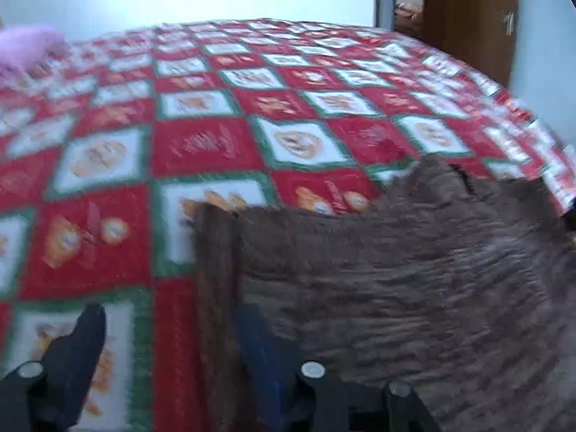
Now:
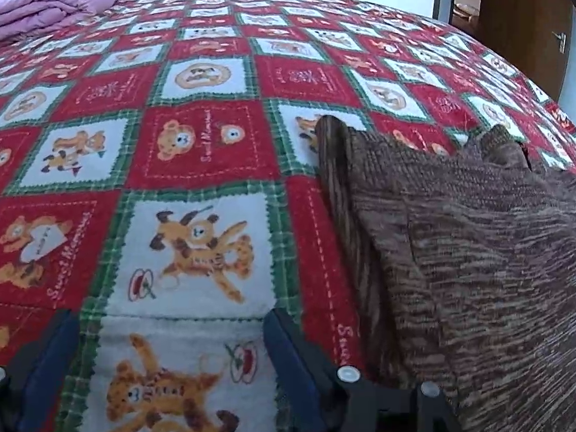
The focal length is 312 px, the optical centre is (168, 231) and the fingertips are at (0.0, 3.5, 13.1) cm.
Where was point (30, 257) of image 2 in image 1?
out of view
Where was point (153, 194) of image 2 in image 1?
[38, 306]
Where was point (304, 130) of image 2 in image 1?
[188, 216]
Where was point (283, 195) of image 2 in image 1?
[151, 302]
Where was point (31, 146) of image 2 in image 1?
out of view
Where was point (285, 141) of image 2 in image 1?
[163, 235]
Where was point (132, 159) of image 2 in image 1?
[25, 267]
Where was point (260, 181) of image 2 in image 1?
[132, 287]
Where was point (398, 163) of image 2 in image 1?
[299, 234]
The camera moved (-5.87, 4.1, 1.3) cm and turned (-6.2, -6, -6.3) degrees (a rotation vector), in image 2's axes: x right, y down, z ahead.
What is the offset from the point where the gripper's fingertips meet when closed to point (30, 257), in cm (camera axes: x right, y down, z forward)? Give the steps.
Match in image 1: out of view, so can't triangulate
Depth ~ 16.0 cm
Right of the camera ~ -7.7 cm
Down from the camera ~ 1.5 cm
From the fingertips = (right, down, depth) - fingertips = (-7.7, 1.5, 16.0) - (0.0, 3.5, 13.1) = (-7.7, -2.0, 2.9) cm
Between the fingers? no
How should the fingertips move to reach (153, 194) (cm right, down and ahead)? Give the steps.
Match in image 1: (38, 306)
Lens distortion: too large to triangulate
Depth ~ 17.9 cm
Right of the camera = (x - centre x) * depth / focal length = (153 - 168) * 17.9 / 312 = -0.9 cm
Down from the camera = (y - centre y) * depth / focal length = (194 - 231) * 17.9 / 312 = -2.1 cm
From the fingertips = (right, down, depth) - fingertips = (-0.9, -2.1, 17.9) - (0.0, 3.5, 13.1) = (-0.9, -5.6, 4.8) cm
Between the fingers? no
